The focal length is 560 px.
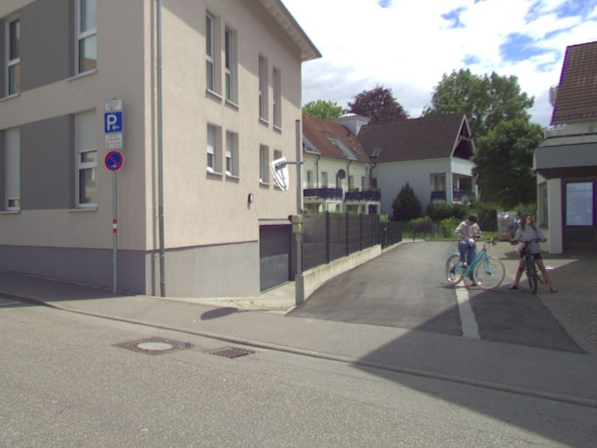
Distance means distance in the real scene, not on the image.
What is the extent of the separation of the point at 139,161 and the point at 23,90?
4.75m

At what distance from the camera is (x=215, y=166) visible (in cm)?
1450

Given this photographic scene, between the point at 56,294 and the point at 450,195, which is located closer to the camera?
the point at 56,294

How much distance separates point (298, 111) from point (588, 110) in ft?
71.4

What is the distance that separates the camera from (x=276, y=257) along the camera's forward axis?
68.0 feet

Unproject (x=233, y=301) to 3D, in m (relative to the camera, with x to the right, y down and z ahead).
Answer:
(-1.54, 1.75, 12.99)

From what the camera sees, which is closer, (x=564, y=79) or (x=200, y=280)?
(x=200, y=280)

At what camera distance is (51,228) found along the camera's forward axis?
12.2 metres

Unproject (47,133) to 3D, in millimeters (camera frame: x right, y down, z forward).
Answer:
(-5867, -2052, 12256)

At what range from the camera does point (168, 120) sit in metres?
11.5

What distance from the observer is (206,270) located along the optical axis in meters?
13.5

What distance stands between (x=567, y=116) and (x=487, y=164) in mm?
10441

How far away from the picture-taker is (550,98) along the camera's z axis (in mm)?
41796

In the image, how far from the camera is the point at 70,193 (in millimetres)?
11875

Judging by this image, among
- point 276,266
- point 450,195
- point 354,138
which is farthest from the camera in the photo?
point 354,138

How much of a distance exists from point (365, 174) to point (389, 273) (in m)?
43.7

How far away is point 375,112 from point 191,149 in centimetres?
7017

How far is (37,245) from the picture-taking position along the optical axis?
1249 cm

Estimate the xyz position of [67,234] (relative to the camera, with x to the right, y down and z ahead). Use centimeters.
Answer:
(-517, 26, 1186)

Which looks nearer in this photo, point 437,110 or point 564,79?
point 564,79

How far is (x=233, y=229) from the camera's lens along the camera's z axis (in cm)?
1530

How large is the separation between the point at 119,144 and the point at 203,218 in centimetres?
331

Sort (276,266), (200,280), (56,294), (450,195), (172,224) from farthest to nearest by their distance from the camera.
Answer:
(450,195)
(276,266)
(200,280)
(172,224)
(56,294)
